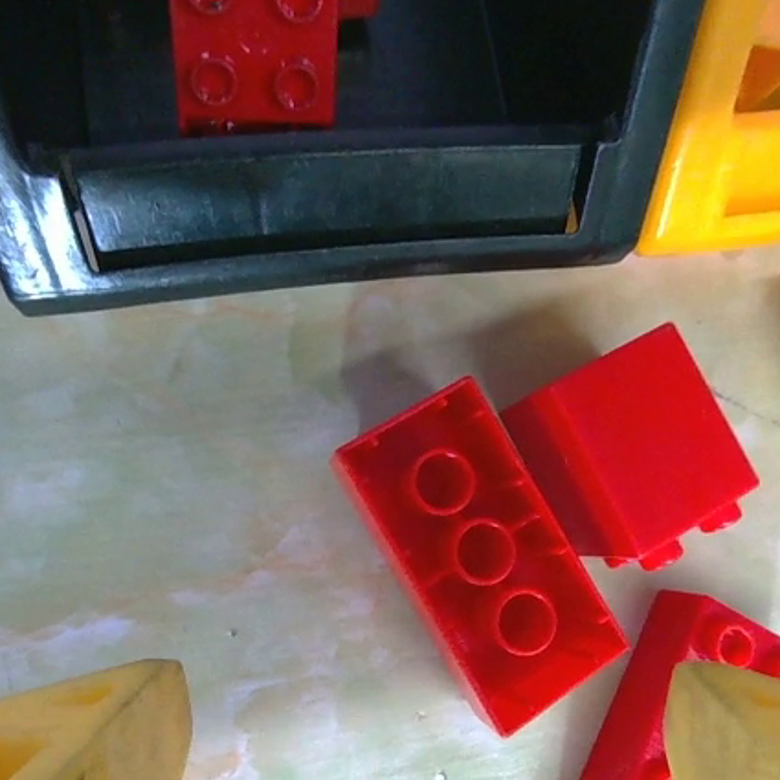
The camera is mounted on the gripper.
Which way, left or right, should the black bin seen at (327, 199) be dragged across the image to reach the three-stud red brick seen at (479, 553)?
right
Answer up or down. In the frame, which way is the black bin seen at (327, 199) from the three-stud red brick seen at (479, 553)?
up
